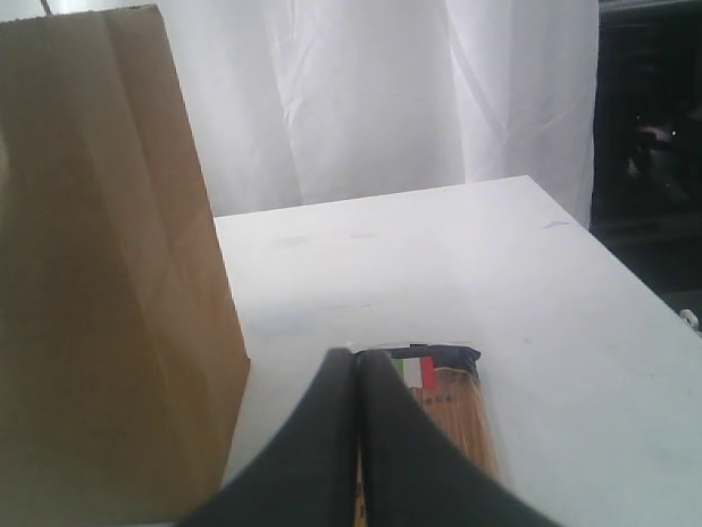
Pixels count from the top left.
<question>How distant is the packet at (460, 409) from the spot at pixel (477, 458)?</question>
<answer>My estimate is 38 millimetres.</answer>
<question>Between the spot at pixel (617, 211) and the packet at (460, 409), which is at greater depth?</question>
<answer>Looks like the spot at pixel (617, 211).</answer>
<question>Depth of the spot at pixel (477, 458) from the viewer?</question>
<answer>Approximately 315 millimetres.</answer>
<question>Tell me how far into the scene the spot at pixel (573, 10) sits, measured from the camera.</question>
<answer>Somewhere near 692 millimetres.</answer>
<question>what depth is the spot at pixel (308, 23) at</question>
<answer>I'd say 712 millimetres.</answer>
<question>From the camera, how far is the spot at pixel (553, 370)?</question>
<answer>I'd estimate 397 millimetres.</answer>
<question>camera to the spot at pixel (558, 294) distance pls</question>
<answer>482 millimetres or so.</answer>
